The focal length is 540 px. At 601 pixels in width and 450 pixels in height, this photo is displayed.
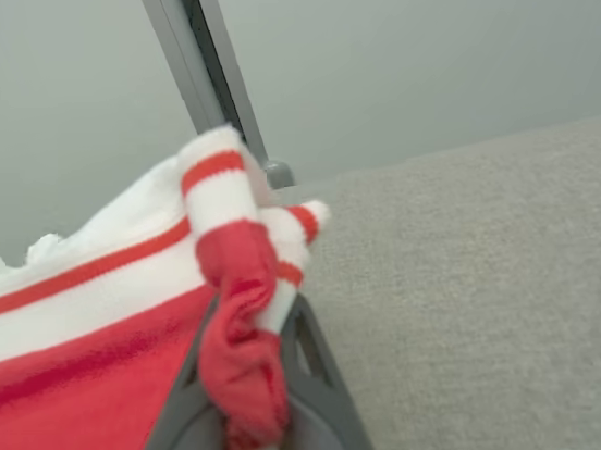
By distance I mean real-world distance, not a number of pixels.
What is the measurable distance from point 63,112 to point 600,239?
56.3cm

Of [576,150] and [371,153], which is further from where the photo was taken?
[371,153]

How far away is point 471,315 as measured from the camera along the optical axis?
0.699ft

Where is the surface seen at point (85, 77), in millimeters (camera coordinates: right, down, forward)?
(-236, -162, 590)

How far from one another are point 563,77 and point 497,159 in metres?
0.351

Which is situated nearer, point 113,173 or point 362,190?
point 362,190

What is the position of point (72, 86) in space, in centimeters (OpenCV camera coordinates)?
(-25.3, -15.4, 59.5)

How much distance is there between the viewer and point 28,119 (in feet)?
2.008

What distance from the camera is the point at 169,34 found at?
1.874 ft

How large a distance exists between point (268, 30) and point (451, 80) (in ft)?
0.671

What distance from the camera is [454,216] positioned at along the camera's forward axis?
0.904ft

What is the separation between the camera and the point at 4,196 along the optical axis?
0.667 metres

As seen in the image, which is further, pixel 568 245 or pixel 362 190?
pixel 362 190

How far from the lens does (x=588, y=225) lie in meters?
0.244

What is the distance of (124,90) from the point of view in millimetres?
601

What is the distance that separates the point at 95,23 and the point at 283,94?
0.210 meters

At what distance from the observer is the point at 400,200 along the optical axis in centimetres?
30.6

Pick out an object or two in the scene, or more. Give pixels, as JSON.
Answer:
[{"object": "white striped sleeve", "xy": [242, 294]}]
